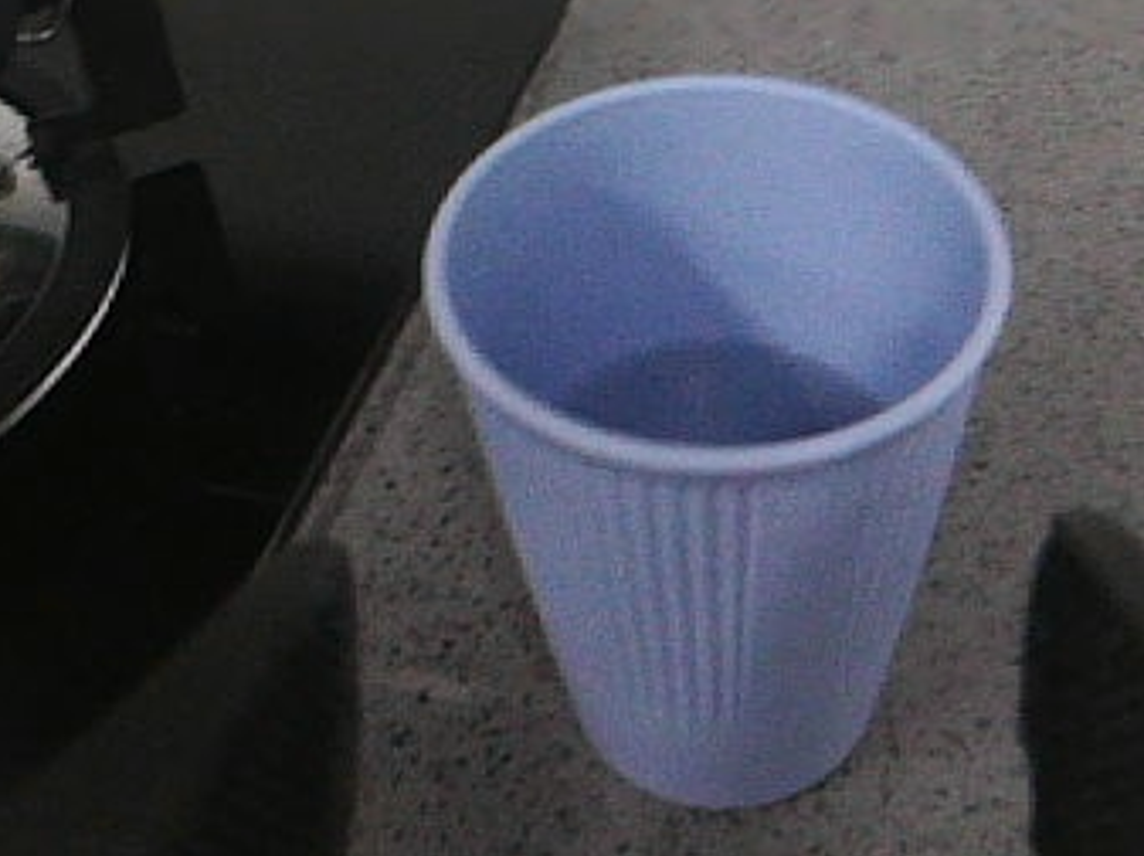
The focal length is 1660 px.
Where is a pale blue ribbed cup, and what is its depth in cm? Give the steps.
Position in the image: (714, 297)
Edge pixels: (646, 82), (875, 703)
Size in pixels = √((875 - 646)² + (703 - 82)²) = 662 px
Physical size ≈ 10.9 cm
Distance = focal length · physical size / size in pixels = 1660 · 10.9 / 662 = 27.3 cm
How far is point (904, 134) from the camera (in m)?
0.256
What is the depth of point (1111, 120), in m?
0.428
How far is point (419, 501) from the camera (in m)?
0.334
